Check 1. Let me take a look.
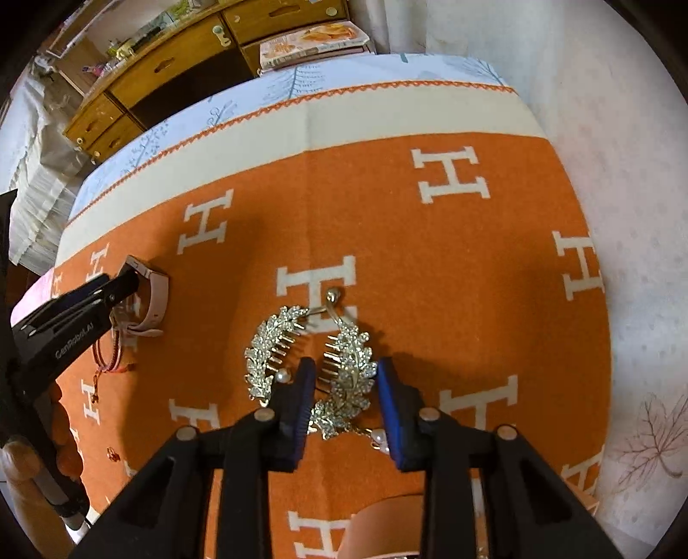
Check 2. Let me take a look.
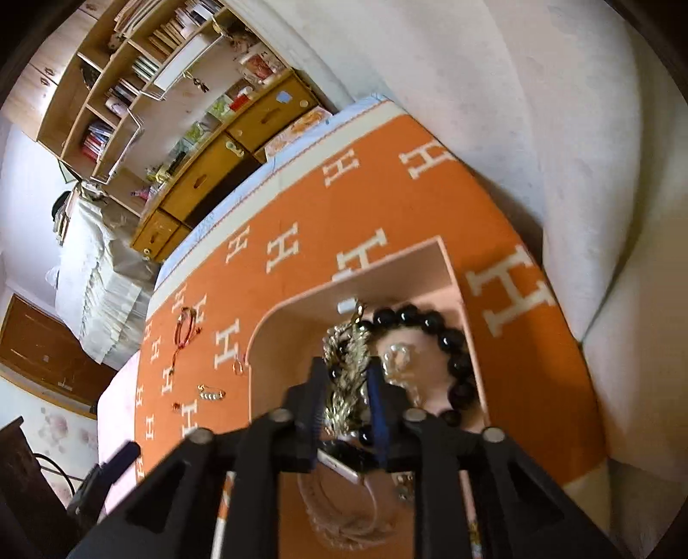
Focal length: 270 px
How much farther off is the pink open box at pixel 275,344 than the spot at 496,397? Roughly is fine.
0.05 m.

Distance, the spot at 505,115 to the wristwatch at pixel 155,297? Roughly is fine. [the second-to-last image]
0.30 m.

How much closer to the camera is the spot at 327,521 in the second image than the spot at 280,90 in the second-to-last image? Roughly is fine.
0.07 m.

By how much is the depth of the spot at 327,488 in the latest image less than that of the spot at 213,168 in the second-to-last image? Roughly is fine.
0.04 m.

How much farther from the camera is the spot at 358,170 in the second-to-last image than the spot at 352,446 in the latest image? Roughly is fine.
0.03 m.

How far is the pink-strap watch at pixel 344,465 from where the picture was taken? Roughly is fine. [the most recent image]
0.11 m.

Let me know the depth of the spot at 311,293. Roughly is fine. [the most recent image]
0.15 m.

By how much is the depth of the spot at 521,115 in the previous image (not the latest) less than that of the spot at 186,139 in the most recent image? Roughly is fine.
0.99 m.

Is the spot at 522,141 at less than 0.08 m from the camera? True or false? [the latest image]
False.

